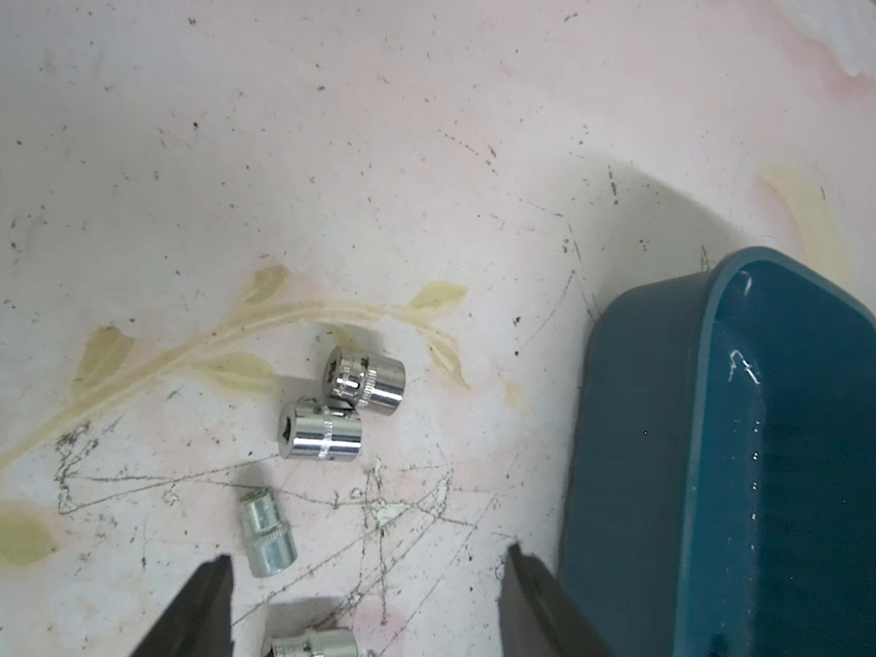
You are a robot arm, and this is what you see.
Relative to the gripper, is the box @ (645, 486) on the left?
no

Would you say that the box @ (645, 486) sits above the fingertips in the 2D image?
yes

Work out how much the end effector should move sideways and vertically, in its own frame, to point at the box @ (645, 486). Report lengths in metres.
right 0.107, then down 0.068

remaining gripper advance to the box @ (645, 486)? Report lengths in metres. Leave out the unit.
0.089

